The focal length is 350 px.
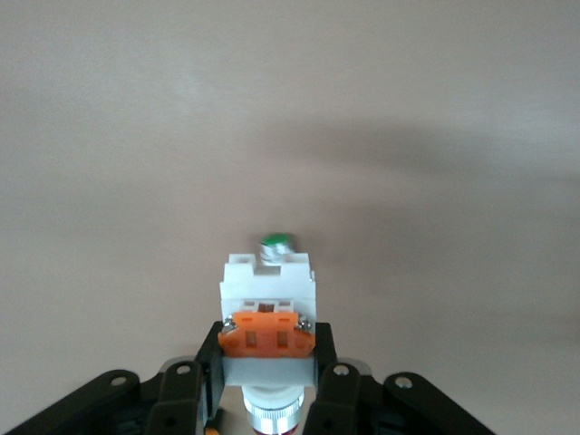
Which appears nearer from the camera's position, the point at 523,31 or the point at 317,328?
the point at 317,328

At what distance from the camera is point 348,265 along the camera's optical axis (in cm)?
34.0

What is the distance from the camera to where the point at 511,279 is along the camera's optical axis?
0.343 m

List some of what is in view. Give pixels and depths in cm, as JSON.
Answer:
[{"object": "red button", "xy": [266, 313], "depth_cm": 13.6}]

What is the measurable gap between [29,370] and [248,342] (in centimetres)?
37.7

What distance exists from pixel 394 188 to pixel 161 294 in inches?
9.79

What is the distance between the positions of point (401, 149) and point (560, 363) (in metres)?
0.292

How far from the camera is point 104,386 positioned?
10.5cm

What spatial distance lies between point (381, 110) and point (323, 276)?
162 mm

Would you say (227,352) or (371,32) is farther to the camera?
(371,32)

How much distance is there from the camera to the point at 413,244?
1.093ft

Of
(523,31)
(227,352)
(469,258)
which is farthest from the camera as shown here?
(469,258)

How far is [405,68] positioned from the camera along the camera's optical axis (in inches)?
11.39

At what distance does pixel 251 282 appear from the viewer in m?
0.145

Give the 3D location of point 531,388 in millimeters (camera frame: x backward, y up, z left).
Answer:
(-379, -182, -260)

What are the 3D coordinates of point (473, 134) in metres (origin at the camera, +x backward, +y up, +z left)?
(-0.304, 0.076, -0.158)

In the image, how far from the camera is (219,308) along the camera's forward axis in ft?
1.163

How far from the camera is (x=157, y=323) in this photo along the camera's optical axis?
1.180 feet
